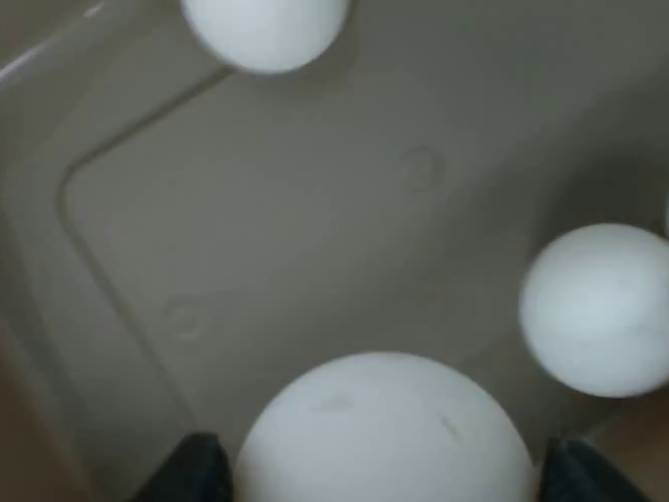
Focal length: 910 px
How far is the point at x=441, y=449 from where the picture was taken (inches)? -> 3.8in
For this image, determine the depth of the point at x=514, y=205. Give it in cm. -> 23.4cm
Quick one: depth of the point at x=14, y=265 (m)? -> 0.247m
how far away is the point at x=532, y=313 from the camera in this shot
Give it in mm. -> 211mm
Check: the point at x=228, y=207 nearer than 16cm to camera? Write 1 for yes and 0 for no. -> 0
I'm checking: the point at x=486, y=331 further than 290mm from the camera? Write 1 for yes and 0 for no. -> 0
